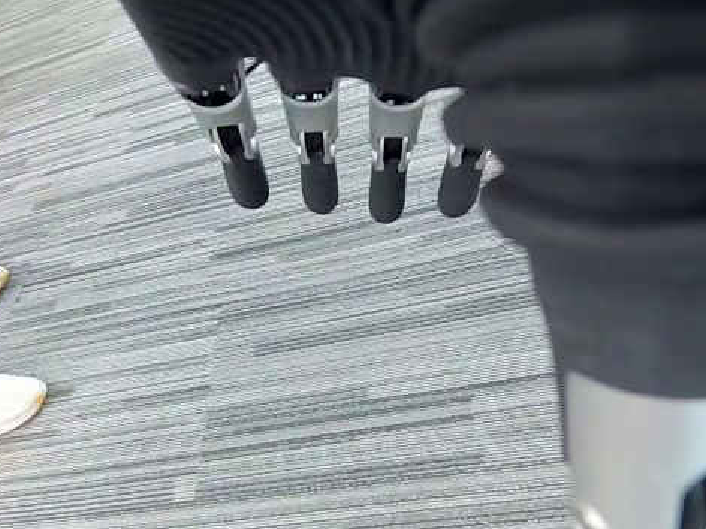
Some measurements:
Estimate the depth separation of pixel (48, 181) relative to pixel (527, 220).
Around 0.970 m deeper.
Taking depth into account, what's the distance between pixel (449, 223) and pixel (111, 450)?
Best guess: 0.586 m.
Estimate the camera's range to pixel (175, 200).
Its depth is about 0.901 m.
